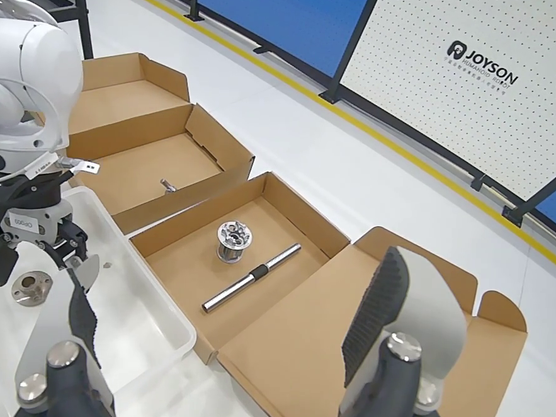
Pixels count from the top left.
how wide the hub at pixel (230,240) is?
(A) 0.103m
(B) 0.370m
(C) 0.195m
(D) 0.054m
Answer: (D)
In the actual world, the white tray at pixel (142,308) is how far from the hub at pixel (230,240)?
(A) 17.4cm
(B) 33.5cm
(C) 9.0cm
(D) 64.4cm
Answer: (A)
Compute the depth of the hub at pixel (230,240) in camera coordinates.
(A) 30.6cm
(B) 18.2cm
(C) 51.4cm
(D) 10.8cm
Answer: (C)
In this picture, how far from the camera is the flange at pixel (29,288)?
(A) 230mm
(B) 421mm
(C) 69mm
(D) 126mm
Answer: (B)
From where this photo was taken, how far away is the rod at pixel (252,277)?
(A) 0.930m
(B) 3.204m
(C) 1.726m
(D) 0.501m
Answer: (D)
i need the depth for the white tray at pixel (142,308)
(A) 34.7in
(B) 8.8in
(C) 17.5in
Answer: (C)
